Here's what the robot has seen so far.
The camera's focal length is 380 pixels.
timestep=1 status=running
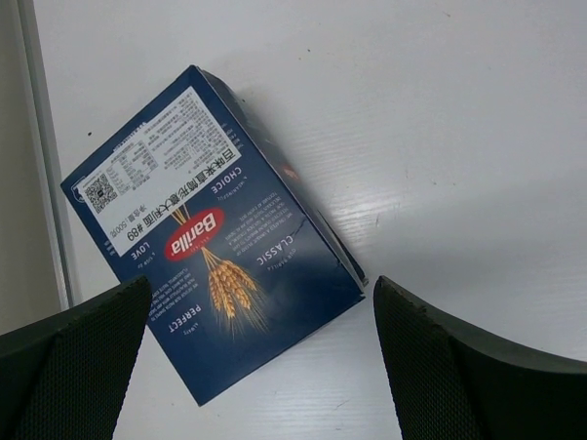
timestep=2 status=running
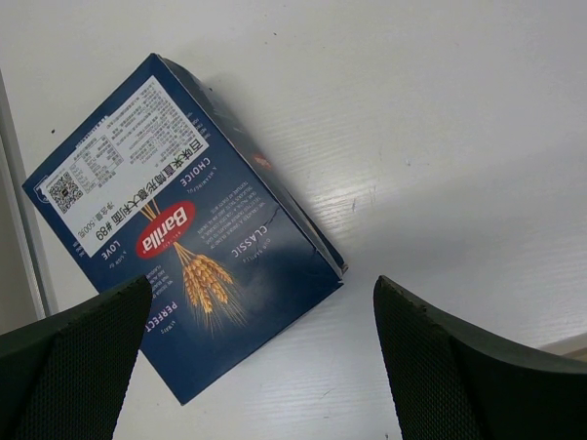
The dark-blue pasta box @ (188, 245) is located 107 mm from the end effector's fingertips.
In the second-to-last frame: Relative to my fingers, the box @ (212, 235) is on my left.
